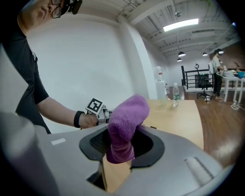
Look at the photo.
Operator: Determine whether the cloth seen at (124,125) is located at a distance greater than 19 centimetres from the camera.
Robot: no
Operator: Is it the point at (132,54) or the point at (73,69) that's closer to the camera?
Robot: the point at (73,69)
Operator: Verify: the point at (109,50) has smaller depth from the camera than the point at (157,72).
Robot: yes
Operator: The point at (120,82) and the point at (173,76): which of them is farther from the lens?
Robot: the point at (173,76)
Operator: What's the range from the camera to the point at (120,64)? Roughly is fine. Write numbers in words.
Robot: one hundred two centimetres
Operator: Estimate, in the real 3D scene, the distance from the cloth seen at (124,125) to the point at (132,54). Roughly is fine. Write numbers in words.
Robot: one hundred forty-one centimetres
